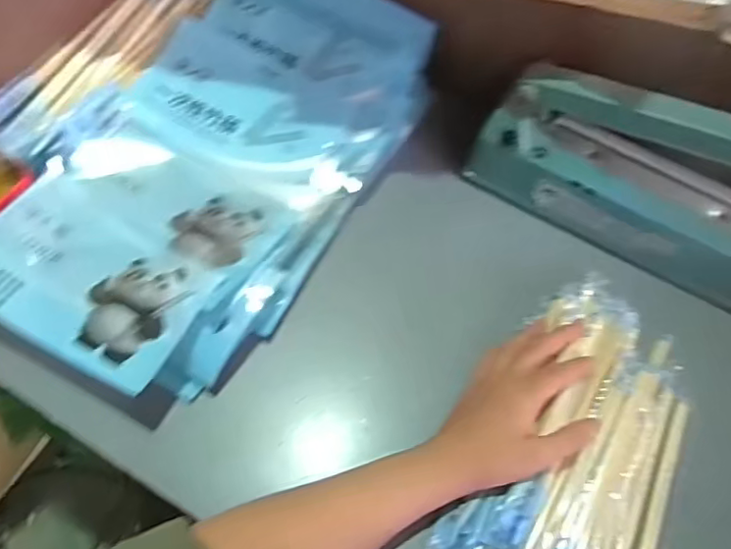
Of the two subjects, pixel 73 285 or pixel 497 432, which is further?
pixel 73 285

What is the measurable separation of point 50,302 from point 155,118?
8.07 inches

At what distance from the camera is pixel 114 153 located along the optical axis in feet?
1.779

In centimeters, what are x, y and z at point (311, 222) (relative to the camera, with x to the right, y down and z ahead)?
(-5.0, -4.6, 54.3)

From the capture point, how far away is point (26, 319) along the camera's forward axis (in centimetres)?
45.5

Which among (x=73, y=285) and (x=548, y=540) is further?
(x=73, y=285)

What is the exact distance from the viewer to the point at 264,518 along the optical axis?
1.221ft

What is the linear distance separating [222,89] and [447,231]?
0.908 ft

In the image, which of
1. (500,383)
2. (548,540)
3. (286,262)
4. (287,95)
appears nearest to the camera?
(548,540)

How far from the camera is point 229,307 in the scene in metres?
0.483

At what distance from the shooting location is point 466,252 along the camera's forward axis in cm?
67.3

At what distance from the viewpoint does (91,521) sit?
0.958 meters

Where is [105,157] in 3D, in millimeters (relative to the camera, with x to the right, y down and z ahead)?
(-233, -102, 537)

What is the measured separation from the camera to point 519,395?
449 mm

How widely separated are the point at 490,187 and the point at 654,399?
0.850ft

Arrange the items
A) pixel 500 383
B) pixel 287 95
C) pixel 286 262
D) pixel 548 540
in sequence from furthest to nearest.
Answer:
pixel 287 95 > pixel 286 262 > pixel 500 383 > pixel 548 540

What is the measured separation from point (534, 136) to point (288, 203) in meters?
0.232

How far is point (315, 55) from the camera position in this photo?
59.6cm

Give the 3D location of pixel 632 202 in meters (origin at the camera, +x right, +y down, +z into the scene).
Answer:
(0.239, -0.062, 0.539)

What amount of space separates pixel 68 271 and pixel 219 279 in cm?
12.4

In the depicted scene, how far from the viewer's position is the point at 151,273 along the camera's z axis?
477mm

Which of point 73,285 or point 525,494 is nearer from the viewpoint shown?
point 525,494

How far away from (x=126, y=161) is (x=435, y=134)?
323 millimetres
